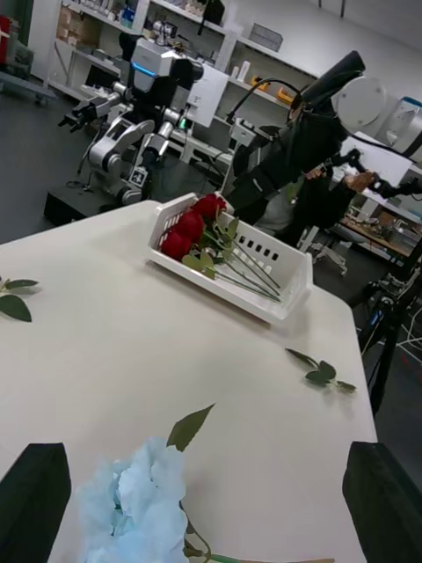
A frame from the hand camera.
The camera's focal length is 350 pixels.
**Question:** depth from camera for the surface at column 41, row 201
**Answer:** around 2.57 m

**Question:** Find the distance between the surface at column 113, row 147 and the camera.
**Answer:** around 2.07 m

**Question:** What's the camera's distance to the surface at column 307, row 259?
**Answer:** around 0.86 m

**Question:** Judge whether the surface at column 60, row 101 lies more than 3 m away from the camera.
**Answer:** yep

**Question:** Estimate how far from the lens the surface at column 243, row 193 is.
**Answer:** around 0.61 m

**Question:** As seen in the photo, which lies farther from the camera: the surface at column 211, row 230 or the surface at column 211, row 87?
**Answer:** the surface at column 211, row 87

